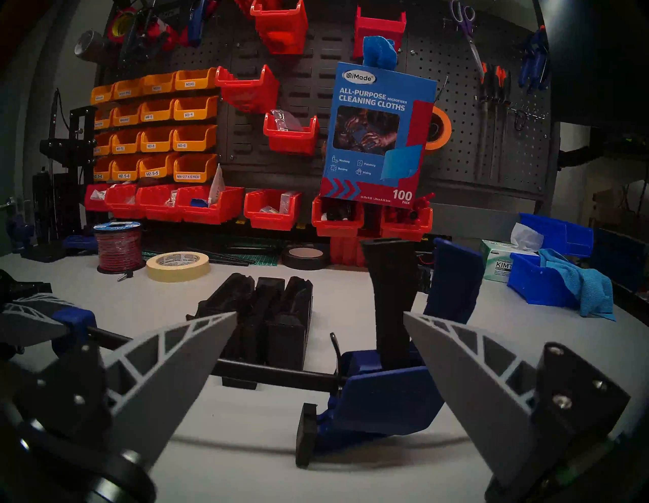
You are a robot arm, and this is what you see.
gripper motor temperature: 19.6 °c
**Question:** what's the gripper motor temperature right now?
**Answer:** 19.6 °c

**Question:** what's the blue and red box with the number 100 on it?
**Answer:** a box of all-purpose cleaning cloths

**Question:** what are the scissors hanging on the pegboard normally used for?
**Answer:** they're used for cutting things like paper, tape or string.

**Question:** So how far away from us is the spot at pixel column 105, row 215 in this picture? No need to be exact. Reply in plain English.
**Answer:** Somewhere near 0.58 m.

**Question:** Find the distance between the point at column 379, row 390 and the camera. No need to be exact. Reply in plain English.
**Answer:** About 0.13 m.

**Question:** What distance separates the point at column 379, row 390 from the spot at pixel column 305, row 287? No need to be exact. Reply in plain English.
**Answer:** Looks like 0.19 m.

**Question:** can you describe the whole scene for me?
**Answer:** it's a workbench with a light top, seen between two grey gripper fingers, with a blue and black tool and some black blocks in front. behind them are rolls of tape, a spool and lots of orange and red bins, with a dark pegboard holding tools. there are also some blue bins and a blue cloth over on the right.

